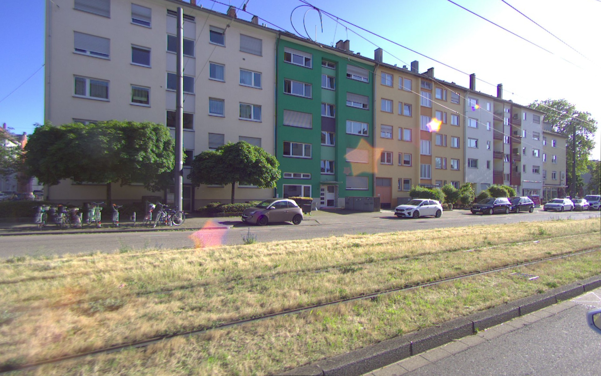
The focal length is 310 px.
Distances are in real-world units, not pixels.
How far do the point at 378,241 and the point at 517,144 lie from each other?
53.7 meters

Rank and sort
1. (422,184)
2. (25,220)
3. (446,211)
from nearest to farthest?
(25,220), (446,211), (422,184)

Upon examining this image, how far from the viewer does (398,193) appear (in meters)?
36.1

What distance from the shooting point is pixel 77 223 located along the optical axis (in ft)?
46.0

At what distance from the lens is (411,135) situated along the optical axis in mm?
37169

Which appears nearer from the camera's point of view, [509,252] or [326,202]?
[509,252]

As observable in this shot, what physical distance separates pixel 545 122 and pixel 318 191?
176 ft

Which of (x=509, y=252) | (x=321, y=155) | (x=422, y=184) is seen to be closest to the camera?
(x=509, y=252)

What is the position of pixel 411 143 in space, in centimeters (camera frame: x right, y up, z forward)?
(1305, 540, 3716)

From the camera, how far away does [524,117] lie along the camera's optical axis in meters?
51.0

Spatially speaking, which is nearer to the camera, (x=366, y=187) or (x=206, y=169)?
(x=206, y=169)

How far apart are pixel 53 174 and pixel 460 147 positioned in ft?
143

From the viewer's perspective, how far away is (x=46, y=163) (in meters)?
14.9

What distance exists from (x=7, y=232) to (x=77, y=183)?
9143 millimetres

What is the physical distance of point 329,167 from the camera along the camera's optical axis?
32283 mm

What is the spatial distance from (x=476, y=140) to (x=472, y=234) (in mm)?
39877

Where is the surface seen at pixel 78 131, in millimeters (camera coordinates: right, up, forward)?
(-11314, 2858, 15544)

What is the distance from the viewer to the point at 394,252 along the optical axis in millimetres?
6950

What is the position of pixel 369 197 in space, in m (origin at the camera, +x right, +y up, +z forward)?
(6.03, -0.66, 27.82)

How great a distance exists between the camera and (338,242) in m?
8.29

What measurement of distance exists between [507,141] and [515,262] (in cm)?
5173

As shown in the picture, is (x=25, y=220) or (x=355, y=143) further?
(x=355, y=143)

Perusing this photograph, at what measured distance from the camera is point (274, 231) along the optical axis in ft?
43.5
